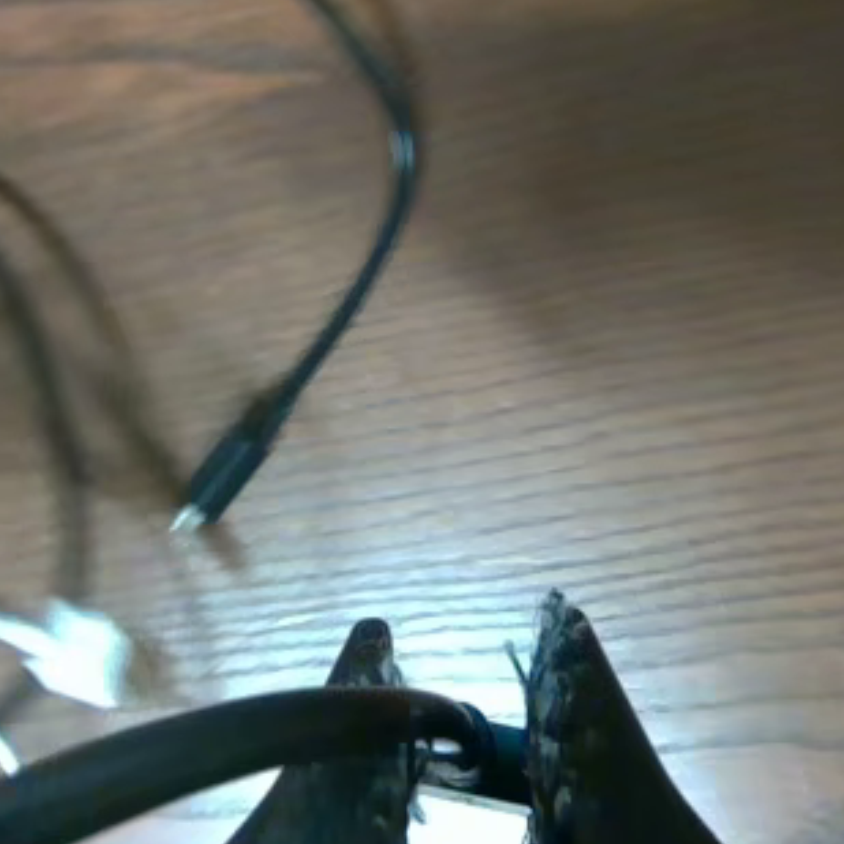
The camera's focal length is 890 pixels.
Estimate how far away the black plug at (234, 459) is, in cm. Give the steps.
Actual span ≈ 3.9 cm
Edge pixels: (181, 531), (277, 402)
Apparent span = sqrt((277 - 181)^2 + (531 - 402)^2) = 161 px
Distance from the camera = focal length * actual span / apparent span = 890 * 3.9 / 161 = 21.6 cm
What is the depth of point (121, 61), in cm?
21.0
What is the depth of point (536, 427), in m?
0.204
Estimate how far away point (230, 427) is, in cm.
21.1
